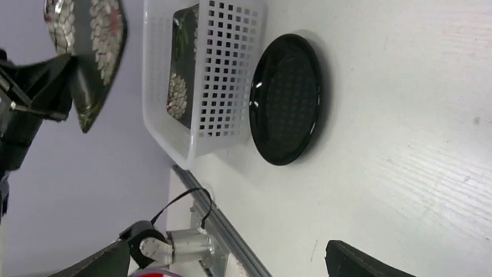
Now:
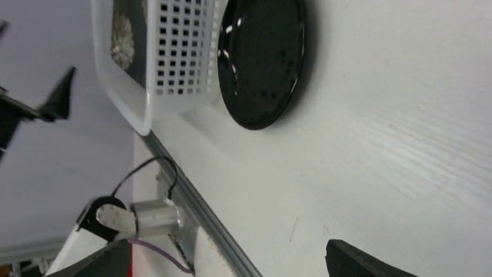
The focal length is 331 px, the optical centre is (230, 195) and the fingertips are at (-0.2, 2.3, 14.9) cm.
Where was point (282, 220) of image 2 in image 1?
[303, 242]
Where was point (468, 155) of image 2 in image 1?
[447, 182]
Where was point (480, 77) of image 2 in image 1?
[451, 124]
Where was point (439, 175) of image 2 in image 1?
[427, 198]
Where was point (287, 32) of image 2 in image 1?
[306, 87]
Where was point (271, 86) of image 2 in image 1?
[294, 129]
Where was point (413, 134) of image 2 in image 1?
[406, 167]
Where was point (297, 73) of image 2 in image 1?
[314, 119]
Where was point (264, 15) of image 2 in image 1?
[287, 73]
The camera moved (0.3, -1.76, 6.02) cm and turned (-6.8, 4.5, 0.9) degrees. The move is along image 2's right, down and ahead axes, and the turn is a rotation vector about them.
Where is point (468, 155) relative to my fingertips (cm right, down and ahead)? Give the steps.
Same point in image 1: (447, 182)
Lens distortion: small
With the camera's turn undone = (447, 182) rotated by (6.8, -4.5, -0.9) degrees = (413, 141)
Shift in x = 413 - 468 = -55 px
Pixels from centre = 413 - 230 = 183 px
Depth = (focal length · move right - pixels from centre · move ahead) / shift = (331 · 0.3 - 183 · 6.02) / (-55) = (99.3 - 1101.66) / (-55) = -1002.36 / (-55) = 18.2 cm
Right of the camera ≈ 13.3 cm
Down from the camera ≈ -2.2 cm
Offset = (right, down, depth) - fingertips = (13.3, -2.2, 18.2) - (-0.2, 2.3, 14.9) = (13.5, -4.5, 3.3) cm
Between the fingers? no
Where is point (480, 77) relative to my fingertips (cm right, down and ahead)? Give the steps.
Same point in image 1: (451, 124)
Lens distortion: small
With the camera's turn undone = (451, 124) rotated by (6.8, -4.5, -0.9) degrees = (420, 83)
Shift in x = 420 - 480 = -60 px
Pixels from centre = 420 - 230 = 190 px
Depth = (focal length · move right - pixels from centre · move ahead) / shift = (331 · 0.3 - 190 · 6.02) / (-60) = (99.3 - 1143.8) / (-60) = -1044.5 / (-60) = 17.4 cm
Right of the camera ≈ 13.4 cm
Down from the camera ≈ -6.2 cm
Offset = (right, down, depth) - fingertips = (13.4, -6.2, 17.4) - (-0.2, 2.3, 14.9) = (13.6, -8.5, 2.5) cm
Between the fingers? no
